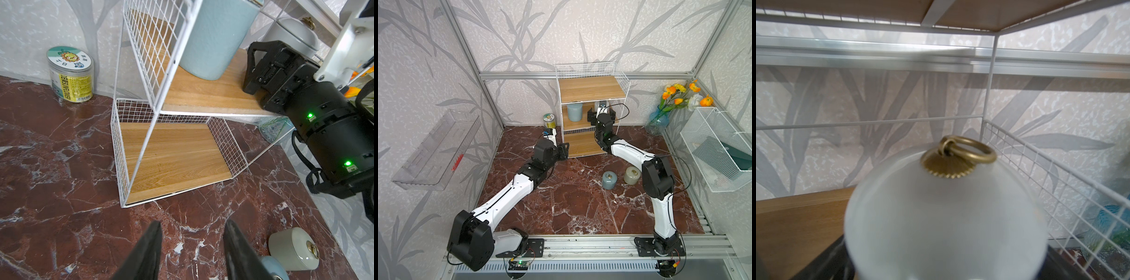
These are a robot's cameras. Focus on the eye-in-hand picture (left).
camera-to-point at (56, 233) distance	25.3 centimeters
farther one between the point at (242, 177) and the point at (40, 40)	the point at (242, 177)
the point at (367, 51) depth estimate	16.0 centimeters
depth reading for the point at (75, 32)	35.1 centimeters
